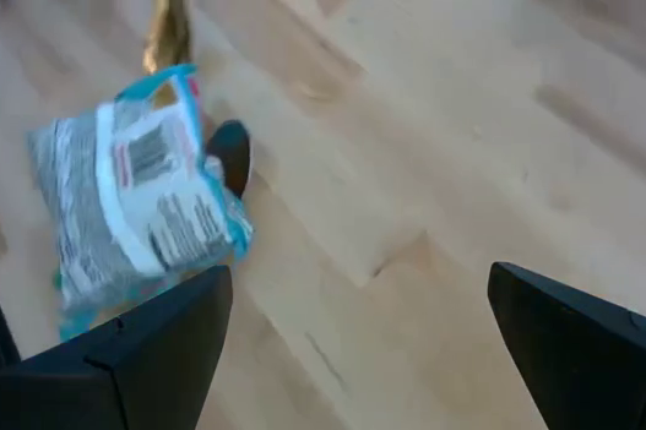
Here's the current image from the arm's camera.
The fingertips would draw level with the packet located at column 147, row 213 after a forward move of 7.9 cm.
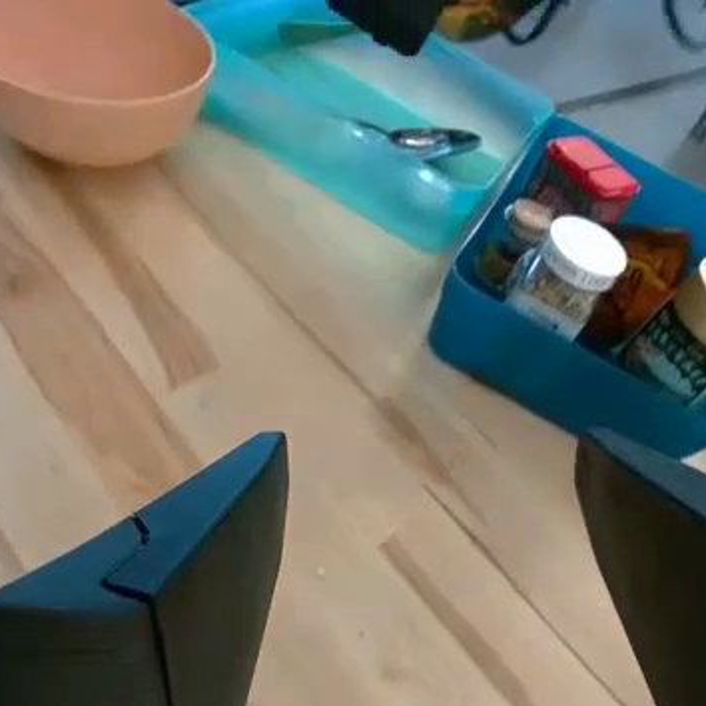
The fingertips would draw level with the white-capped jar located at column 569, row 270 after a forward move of 23.3 cm.
